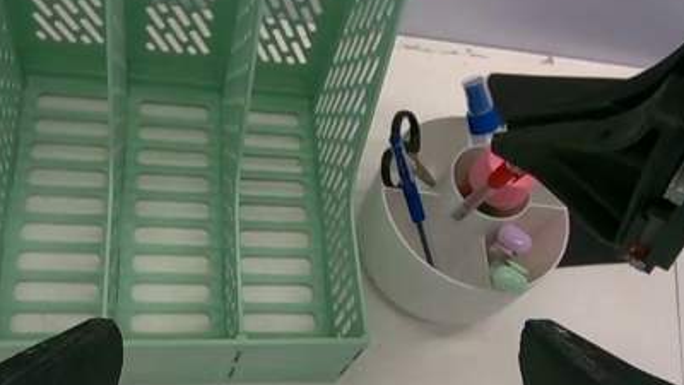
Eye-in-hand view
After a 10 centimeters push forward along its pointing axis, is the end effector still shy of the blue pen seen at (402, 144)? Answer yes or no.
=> yes
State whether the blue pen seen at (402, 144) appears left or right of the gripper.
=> right
